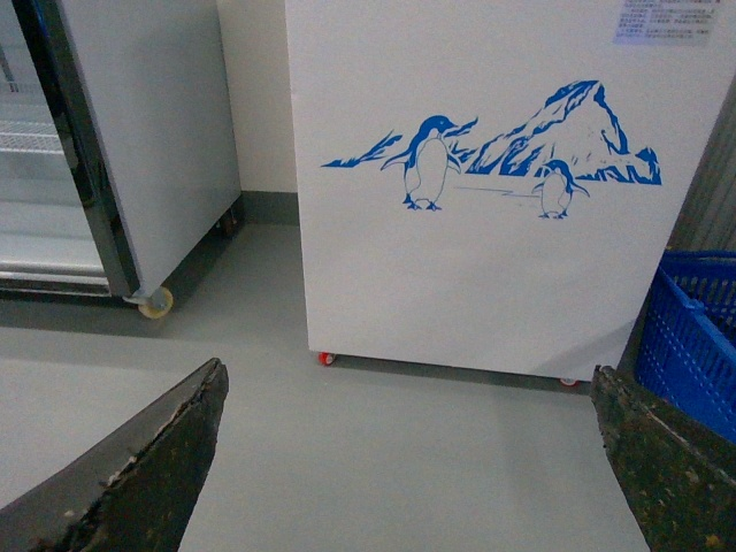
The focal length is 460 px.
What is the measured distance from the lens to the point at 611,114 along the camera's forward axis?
0.50m

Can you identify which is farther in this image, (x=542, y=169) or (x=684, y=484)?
(x=542, y=169)

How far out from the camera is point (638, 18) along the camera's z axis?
459 millimetres

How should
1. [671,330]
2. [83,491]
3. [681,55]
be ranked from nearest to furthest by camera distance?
[83,491]
[681,55]
[671,330]

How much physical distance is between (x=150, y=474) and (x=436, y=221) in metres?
0.54

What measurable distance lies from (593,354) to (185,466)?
27.56 inches

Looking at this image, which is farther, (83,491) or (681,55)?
(681,55)

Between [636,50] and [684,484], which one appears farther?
[636,50]

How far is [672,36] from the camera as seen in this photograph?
18.21 inches

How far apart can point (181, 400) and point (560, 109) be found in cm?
54.0

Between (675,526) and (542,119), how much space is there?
0.52 meters

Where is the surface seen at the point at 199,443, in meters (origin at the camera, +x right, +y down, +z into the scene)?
(-0.032, 0.030, 0.086)

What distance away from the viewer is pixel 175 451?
0.256 ft

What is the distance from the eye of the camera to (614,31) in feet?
1.54

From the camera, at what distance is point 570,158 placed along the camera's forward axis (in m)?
0.53

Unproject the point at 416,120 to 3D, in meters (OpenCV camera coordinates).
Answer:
(0.058, -0.191, 0.540)

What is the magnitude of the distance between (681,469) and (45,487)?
9.7 centimetres

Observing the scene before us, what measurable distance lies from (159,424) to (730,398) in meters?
0.69

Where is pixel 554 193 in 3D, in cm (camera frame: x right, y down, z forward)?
(22.7, -10.8, 55.5)

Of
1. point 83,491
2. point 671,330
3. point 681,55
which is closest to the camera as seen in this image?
point 83,491

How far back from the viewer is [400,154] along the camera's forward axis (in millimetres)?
563

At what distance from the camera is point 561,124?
51.7 cm

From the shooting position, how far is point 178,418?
0.08 meters
